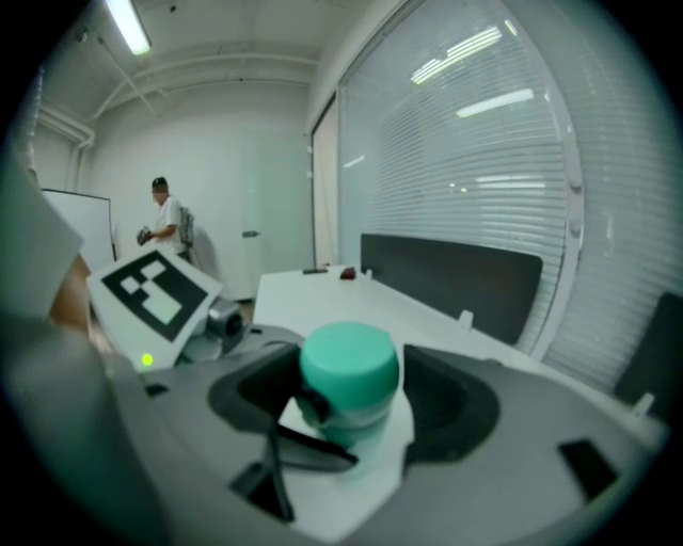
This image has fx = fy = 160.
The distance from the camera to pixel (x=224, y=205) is 1728 mm.
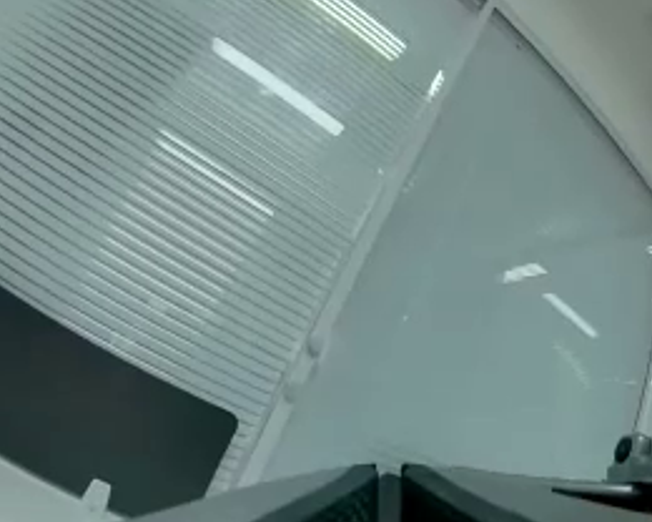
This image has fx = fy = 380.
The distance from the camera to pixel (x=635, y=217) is 1187 mm.
